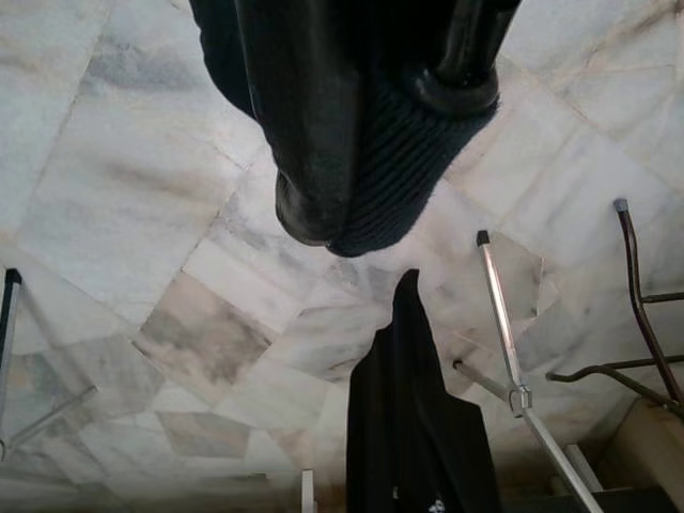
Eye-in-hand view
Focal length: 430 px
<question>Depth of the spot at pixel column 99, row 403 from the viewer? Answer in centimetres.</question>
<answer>Close to 115.2 cm.</answer>
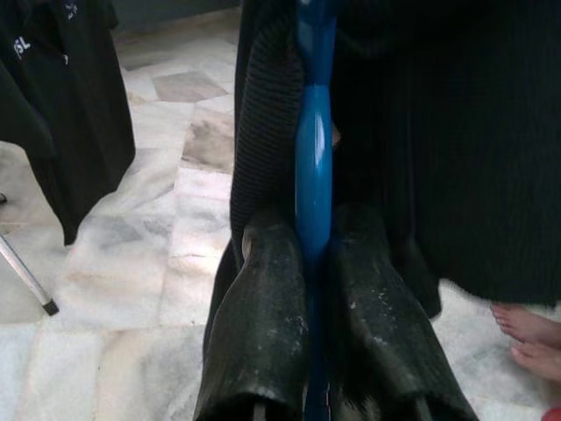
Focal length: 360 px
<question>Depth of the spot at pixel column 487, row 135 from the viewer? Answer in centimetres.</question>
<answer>Close to 8.3 cm.</answer>
